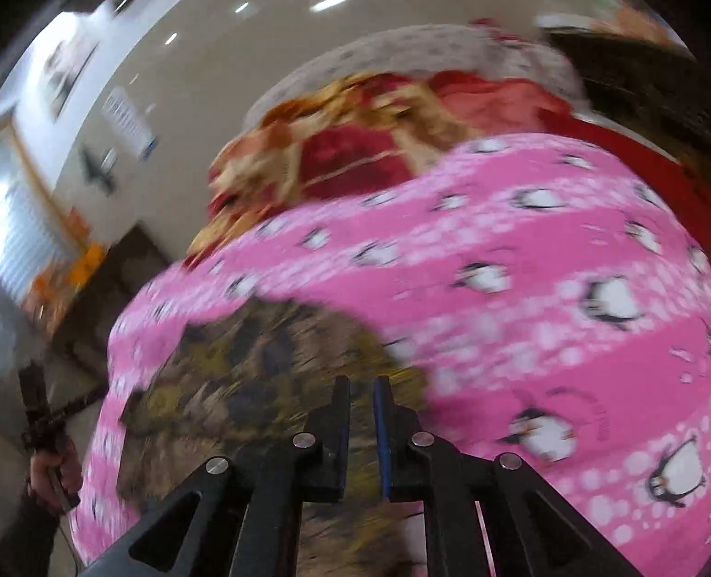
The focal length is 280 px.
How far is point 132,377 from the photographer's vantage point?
40.6 centimetres

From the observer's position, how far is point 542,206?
8.86 inches

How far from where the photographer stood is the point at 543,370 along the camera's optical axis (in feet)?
0.52

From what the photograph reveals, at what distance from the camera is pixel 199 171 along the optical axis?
1221 mm

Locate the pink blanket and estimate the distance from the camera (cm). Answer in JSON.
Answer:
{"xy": [537, 286], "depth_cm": 18.6}

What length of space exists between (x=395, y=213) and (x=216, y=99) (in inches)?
46.30

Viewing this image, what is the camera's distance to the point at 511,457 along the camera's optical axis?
58 mm

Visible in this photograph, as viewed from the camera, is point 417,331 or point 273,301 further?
point 273,301

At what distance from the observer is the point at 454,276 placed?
0.24 m

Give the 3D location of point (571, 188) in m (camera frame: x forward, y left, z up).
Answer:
(0.223, -0.228, 0.112)

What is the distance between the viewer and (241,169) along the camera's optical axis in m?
0.64

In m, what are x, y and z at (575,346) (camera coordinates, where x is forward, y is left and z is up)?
(0.148, -0.151, -0.036)

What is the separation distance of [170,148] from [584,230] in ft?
5.40

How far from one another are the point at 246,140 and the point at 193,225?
3.484 feet

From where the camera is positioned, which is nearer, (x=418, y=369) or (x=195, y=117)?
(x=418, y=369)

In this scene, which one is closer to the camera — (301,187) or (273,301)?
(273,301)

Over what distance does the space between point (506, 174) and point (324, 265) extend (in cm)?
24.5

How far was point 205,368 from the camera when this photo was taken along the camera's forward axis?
29.9 centimetres
